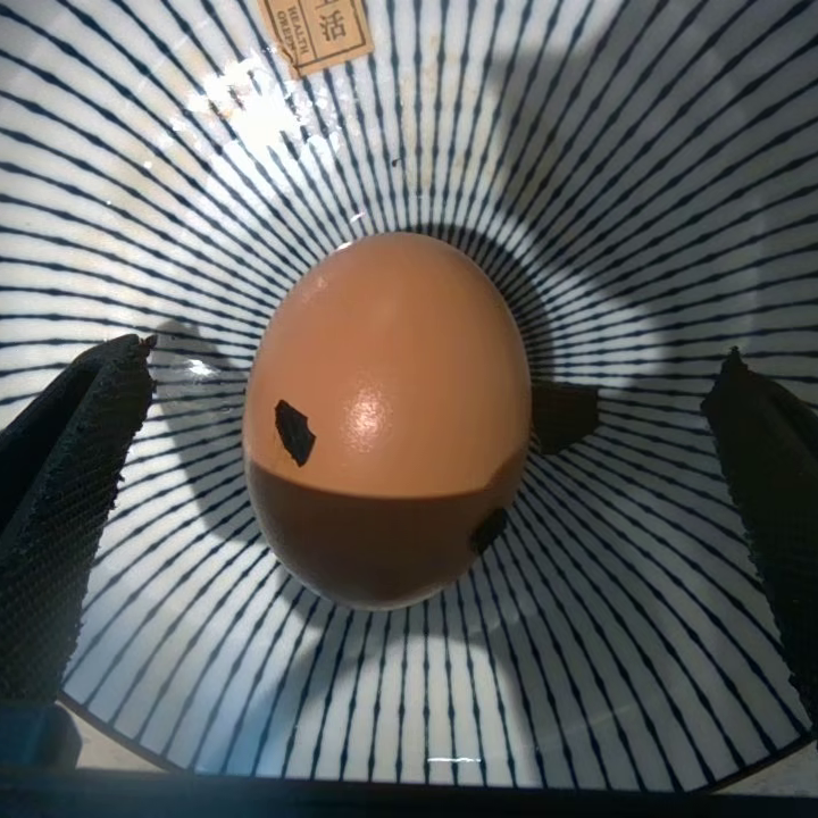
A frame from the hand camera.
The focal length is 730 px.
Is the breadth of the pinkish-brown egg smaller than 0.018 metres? No.
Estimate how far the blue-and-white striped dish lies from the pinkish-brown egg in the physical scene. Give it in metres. ~0.064 metres.
